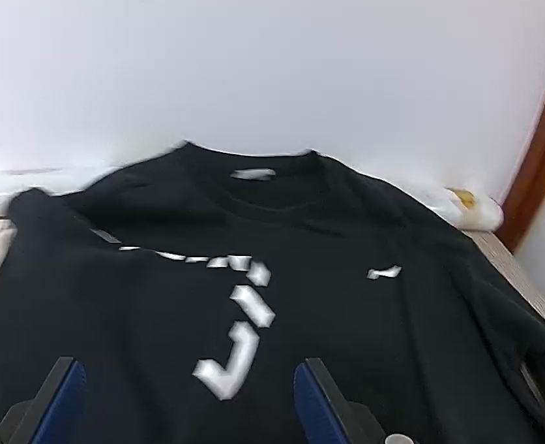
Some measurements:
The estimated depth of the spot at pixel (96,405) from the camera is 22.3 cm.
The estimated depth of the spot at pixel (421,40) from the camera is 43.1 cm.
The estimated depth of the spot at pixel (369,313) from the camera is 37.0 cm.
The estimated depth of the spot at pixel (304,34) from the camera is 39.0 cm.
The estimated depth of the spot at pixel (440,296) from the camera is 41.7 cm.
